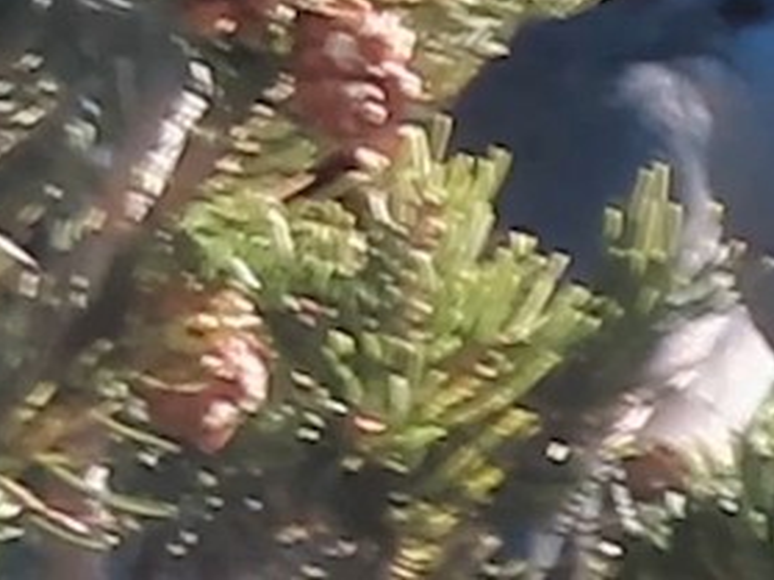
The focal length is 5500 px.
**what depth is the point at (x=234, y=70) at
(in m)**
1.42 m

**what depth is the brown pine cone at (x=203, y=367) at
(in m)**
1.46 m

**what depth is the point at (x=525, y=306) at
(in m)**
1.42 m

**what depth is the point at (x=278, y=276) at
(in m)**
1.43 m

